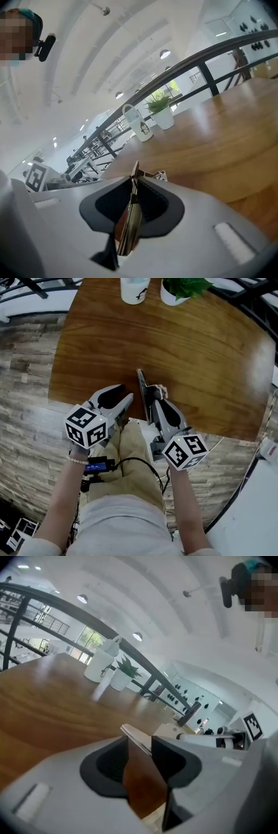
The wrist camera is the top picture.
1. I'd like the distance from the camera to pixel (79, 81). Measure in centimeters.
Around 270.5 cm
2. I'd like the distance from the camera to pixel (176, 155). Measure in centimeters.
Around 21.9 cm
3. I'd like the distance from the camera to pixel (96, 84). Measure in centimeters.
Around 358.6 cm
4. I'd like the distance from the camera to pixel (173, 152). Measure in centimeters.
Around 23.6 cm
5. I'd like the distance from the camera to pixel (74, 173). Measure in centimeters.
Around 115.9 cm
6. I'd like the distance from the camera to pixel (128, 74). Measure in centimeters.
Around 421.9 cm
